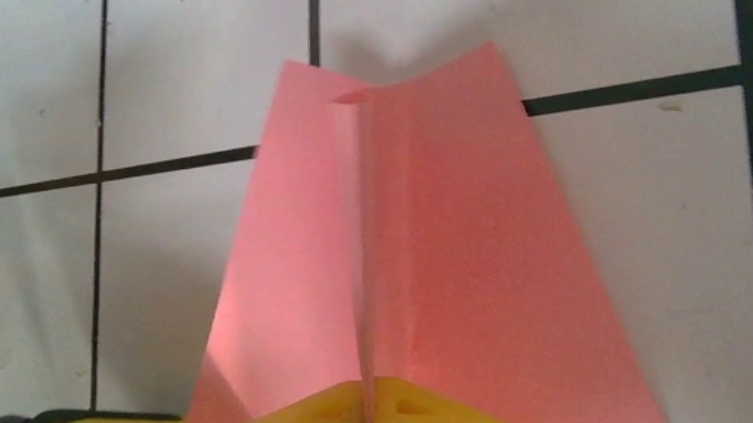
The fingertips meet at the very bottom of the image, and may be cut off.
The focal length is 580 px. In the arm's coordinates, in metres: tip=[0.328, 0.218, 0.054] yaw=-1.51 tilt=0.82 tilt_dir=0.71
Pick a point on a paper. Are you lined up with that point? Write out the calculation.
Paper: pixel (407, 232)
Where the gripper would land if lowered straight down: (466, 379)
Error right in the image ≈ -0.012 m
Error up in the image ≈ 0.033 m
Image right, in the arm's axes = (cos(yaw), sin(yaw)) = (cos(-1.51), sin(-1.51)) = (0.061, -0.998)
Image up, in the arm's axes = (-sin(yaw), cos(yaw)) = (0.998, 0.061)
Move = error right · image right + error up · image up = -0.012 · (0.061, -0.998) + 0.033 · (0.998, 0.061) = (0.032, 0.014) m
Goal = tip + move = (0.328, 0.218) + (0.032, 0.014) = (0.360, 0.232) m
Distance to move = √(0.032² + 0.014²) = 0.035 m
Lined up (within 0.02 m)? 0.035 ≥ 0.02, so no
